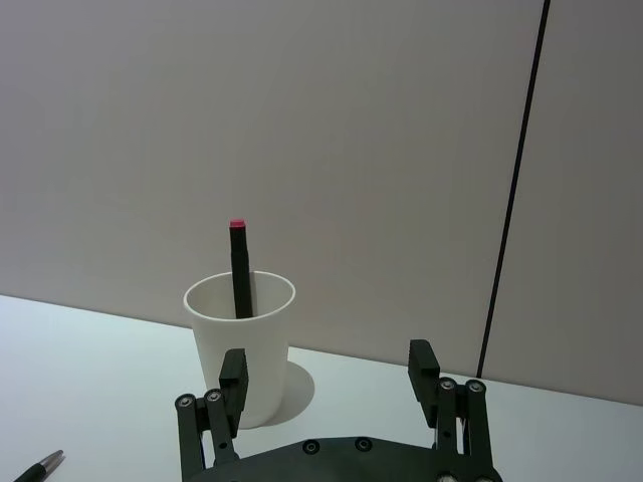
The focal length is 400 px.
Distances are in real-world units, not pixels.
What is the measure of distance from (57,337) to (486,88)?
1.672ft

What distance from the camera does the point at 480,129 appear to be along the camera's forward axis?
318 millimetres

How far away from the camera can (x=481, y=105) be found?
0.311m

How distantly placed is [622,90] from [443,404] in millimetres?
281

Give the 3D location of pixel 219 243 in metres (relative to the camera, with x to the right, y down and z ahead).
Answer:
(-0.108, 0.002, 0.428)

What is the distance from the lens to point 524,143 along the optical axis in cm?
31.2

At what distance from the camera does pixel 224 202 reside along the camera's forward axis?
40.8cm

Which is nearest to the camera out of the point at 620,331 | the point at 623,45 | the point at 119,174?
the point at 623,45

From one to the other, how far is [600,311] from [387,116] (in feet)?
0.830

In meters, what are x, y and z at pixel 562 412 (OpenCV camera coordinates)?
(0.221, 0.155, 0.356)

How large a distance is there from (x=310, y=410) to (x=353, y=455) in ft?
0.907

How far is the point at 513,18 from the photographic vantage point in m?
0.285

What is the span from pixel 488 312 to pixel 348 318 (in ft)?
0.453

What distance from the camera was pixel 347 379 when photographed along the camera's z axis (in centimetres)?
39.7

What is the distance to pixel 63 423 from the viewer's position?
13.38 inches

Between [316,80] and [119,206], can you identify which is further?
[119,206]

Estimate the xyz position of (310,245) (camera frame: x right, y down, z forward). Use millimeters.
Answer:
(-8, 4, 399)

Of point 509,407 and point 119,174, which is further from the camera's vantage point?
point 119,174

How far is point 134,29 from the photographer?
366 millimetres

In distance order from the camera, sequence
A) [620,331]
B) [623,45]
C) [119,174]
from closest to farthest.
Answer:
[623,45], [620,331], [119,174]

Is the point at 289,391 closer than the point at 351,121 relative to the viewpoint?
No

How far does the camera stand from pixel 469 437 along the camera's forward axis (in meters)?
0.125

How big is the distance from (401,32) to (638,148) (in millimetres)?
198
